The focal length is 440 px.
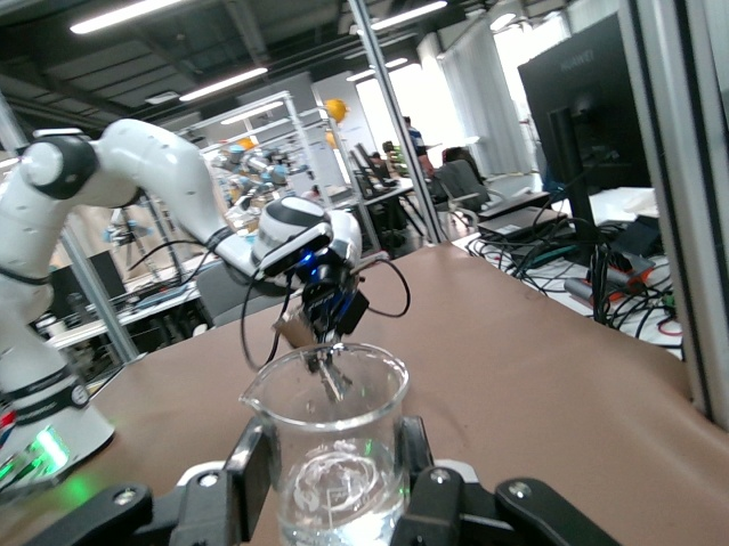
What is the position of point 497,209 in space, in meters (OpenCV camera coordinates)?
(0.449, -0.215, 1.482)

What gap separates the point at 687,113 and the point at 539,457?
360 mm

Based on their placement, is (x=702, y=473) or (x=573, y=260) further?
(x=573, y=260)

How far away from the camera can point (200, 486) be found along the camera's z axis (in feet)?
0.369

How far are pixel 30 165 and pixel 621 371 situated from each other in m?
0.951

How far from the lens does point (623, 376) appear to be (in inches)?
21.57

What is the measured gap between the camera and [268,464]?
0.147 metres

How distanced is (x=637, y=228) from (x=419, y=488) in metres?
0.956

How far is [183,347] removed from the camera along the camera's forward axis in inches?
58.85

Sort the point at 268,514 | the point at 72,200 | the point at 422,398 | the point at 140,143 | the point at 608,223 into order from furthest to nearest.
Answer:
the point at 608,223
the point at 72,200
the point at 140,143
the point at 422,398
the point at 268,514

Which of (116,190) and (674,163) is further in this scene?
(116,190)

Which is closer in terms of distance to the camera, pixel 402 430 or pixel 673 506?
pixel 402 430

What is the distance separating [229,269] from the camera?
767 millimetres

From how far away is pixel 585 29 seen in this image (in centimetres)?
80.7

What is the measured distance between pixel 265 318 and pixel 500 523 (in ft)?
4.561

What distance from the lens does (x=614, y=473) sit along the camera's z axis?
1.389ft

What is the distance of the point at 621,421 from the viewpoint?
483 mm

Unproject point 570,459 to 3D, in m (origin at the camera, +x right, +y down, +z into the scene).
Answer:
(0.217, 0.197, 0.459)

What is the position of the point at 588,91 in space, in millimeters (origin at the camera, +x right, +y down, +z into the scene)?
(440, -357, 861)

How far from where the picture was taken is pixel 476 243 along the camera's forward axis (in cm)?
138.6

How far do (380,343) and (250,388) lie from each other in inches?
30.29

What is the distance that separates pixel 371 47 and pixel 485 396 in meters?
1.175

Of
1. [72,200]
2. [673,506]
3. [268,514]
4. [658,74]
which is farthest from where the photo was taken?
[72,200]
